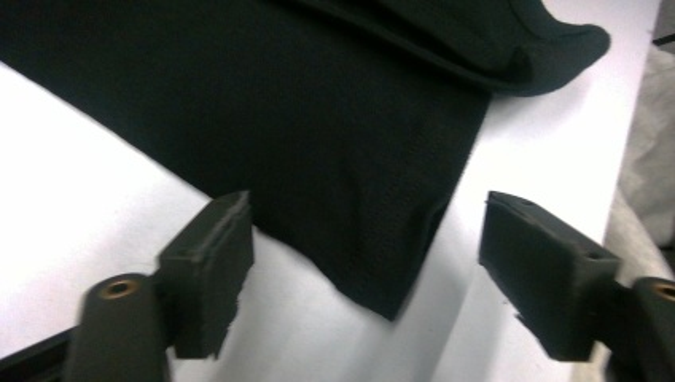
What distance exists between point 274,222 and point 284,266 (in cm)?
1.4

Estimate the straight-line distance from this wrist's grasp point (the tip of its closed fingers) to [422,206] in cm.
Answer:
2.0

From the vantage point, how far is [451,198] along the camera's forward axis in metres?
0.122

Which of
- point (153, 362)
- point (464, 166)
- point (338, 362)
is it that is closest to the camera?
point (153, 362)

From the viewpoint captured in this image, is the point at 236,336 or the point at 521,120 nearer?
the point at 236,336

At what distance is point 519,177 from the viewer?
0.131m

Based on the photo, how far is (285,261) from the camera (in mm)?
107

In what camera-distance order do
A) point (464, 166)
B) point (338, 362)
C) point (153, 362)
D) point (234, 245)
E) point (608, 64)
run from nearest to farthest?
point (153, 362) → point (234, 245) → point (338, 362) → point (464, 166) → point (608, 64)

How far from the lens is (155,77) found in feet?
0.406

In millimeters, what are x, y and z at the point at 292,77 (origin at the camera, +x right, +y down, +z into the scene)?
(-17, -44, 132)

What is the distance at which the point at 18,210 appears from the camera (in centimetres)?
10.2

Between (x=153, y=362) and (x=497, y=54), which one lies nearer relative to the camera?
(x=153, y=362)

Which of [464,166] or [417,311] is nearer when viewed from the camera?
[417,311]

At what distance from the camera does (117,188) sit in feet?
0.357

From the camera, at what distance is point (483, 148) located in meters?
0.134

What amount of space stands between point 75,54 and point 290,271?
10.9 cm

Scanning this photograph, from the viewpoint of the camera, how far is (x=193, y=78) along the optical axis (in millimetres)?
126

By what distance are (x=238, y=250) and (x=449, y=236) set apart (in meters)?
0.072

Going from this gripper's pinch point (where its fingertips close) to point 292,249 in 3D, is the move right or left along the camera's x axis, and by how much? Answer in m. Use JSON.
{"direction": "left", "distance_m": 0.024}

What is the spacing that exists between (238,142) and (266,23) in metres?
0.057

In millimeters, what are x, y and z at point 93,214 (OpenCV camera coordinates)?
(-75, 7, 105)

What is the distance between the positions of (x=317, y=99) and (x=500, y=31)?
84 mm

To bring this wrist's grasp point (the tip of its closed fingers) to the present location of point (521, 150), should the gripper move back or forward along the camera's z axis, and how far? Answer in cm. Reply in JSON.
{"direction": "forward", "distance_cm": 2.2}

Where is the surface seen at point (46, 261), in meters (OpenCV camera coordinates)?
(-0.083, 0.020, 0.098)

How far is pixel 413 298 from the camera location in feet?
0.353

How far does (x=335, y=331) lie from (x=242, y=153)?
0.211ft

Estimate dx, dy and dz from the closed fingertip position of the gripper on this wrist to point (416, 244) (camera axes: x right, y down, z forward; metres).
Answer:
(0.016, 0.010, -0.002)
